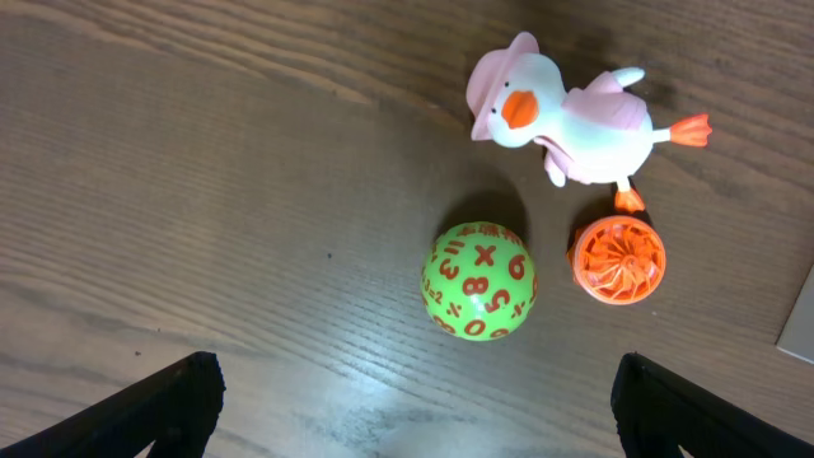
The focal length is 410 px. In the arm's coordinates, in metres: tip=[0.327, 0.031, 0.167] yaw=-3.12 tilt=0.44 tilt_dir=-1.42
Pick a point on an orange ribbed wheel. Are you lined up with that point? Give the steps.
Orange ribbed wheel: at (620, 260)
Going straight down, the gripper lands at: (422, 287)
Gap right in the picture ≈ 0.112 m
Gap up in the picture ≈ 0.014 m
Picture right, in the arm's axes = (cos(yaw), sin(yaw)) = (cos(-3.12), sin(-3.12)) = (-1.000, -0.022)
Picture up, in the arm's axes = (-sin(yaw), cos(yaw)) = (0.022, -1.000)
Move = gap right × picture right + gap up × picture up = 0.112 × (-1.000, -0.022) + 0.014 × (0.022, -1.000) = (-0.112, -0.016) m
Target = tip + move = (0.327, 0.031) + (-0.112, -0.016) = (0.215, 0.015) m
Distance to move = √((-0.112)² + (-0.016)²) = 0.113 m
Lined up (within 0.02 m)? 0.113 ≥ 0.02, so no
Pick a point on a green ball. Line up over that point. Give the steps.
Green ball: at (478, 275)
Going straight down, the gripper lands at: (422, 287)
Gap right in the picture ≈ 0.028 m
Gap up in the picture ≈ 0.008 m
Picture right, in the arm's axes = (cos(yaw), sin(yaw)) = (cos(-3.12), sin(-3.12)) = (-1.000, -0.022)
Picture up, in the arm's axes = (-sin(yaw), cos(yaw)) = (0.022, -1.000)
Move = gap right × picture right + gap up × picture up = 0.028 × (-1.000, -0.022) + 0.008 × (0.022, -1.000) = (-0.028, -0.009) m
Target = tip + move = (0.327, 0.031) + (-0.028, -0.009) = (0.299, 0.022) m
Distance to move = √((-0.028)² + (-0.009)²) = 0.029 m
Already lined up (within 0.02 m)? 0.029 ≥ 0.02, so no
